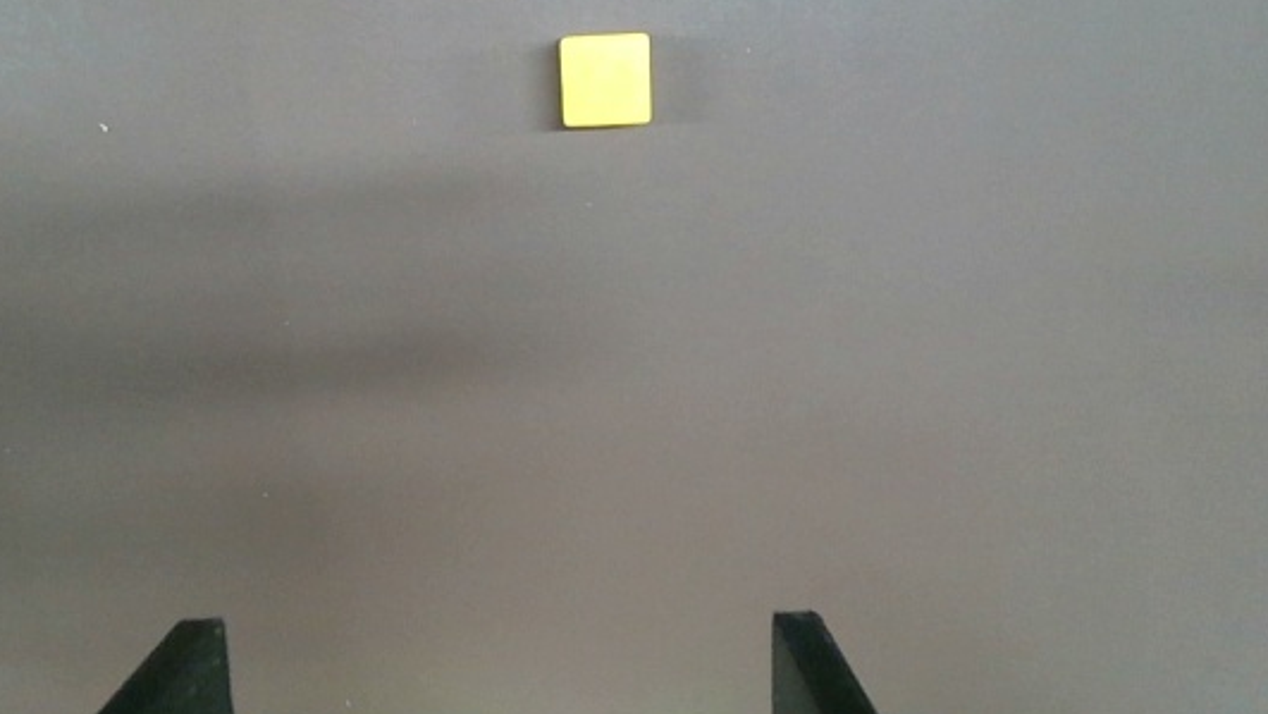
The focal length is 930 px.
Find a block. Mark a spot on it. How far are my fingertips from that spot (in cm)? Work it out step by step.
Where the fingertips would meet: at (501, 629), depth ≈ 16.4 cm
Block: at (605, 77), depth ≈ 52.1 cm
Forward = object depth - fingertip depth = 52.1 - 16.4 = 35.7 cm
Right of the fingertips ≈ 3.5 cm
Down from the fingertips ≈ -18.1 cm
Straight-line distance = sqrt(forward^2 + right^2 + down^2) = sqrt(35.7^2 + 3.5^2 + (-18.1)^2) = 40.2 cm
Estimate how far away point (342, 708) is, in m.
0.679
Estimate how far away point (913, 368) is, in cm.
61.0
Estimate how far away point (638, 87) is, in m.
0.521
